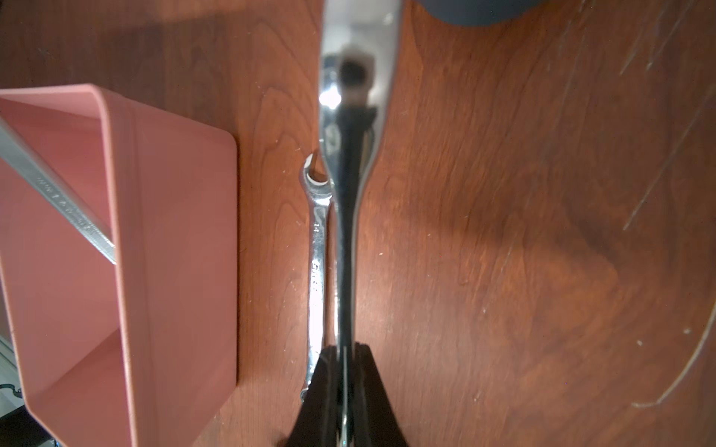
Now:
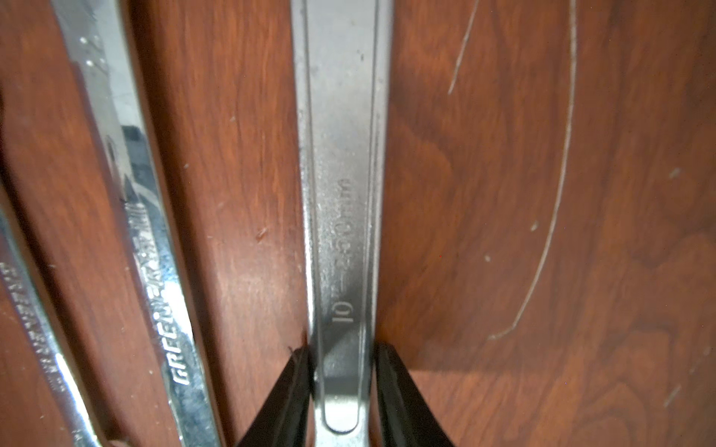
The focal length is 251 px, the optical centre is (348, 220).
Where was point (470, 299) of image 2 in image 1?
[617, 369]
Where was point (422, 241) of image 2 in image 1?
[583, 316]
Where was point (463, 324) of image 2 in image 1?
[608, 386]
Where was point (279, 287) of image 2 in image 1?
[466, 317]
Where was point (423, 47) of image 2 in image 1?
[607, 201]
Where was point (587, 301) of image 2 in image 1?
out of view
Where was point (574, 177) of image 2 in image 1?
out of view
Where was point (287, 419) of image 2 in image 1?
on the gripper
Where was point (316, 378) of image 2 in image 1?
moved
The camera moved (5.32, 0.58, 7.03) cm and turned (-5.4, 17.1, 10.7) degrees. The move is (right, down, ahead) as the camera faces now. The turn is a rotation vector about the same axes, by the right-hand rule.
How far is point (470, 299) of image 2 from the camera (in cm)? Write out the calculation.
In image 1: (617, 369)
Lens distortion: small, but non-square pixels can throw off triangulation
Depth by eye ≈ 8.8 cm
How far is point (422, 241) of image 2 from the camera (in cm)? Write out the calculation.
In image 1: (583, 316)
Lens distortion: small
Without the rotation = (583, 316) rotated by (5.4, -17.1, -10.7) degrees = (476, 245)
Shift in x = 476 - 422 = 54 px
Pixels from centre = 476 - 348 = 128 px
Depth = (focal length × move right - pixels from centre × move ahead) / shift = (251 × 5.32 - 128 × 7.03) / 54 = (1335.32 - 899.84) / 54 = 435.48 / 54 = 8.1 cm
